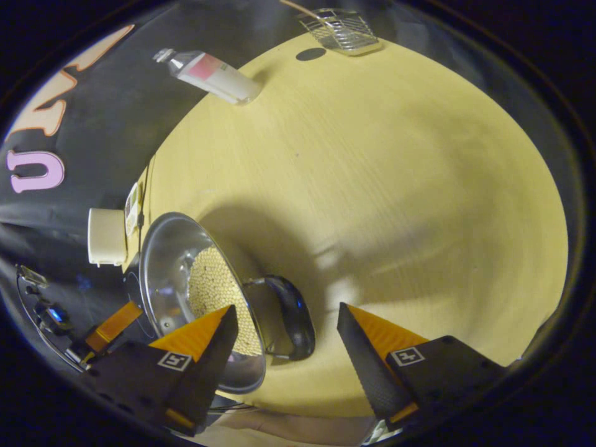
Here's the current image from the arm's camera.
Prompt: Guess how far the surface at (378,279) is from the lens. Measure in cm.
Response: Close to 16.3 cm.

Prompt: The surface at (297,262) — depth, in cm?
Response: The surface at (297,262) sits about 20.2 cm away.

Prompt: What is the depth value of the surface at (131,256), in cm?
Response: About 49.7 cm.

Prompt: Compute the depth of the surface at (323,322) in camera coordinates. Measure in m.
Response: Maybe 0.182 m.

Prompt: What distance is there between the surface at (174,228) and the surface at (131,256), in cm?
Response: Estimated: 49.7 cm.

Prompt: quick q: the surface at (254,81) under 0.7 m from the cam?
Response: yes

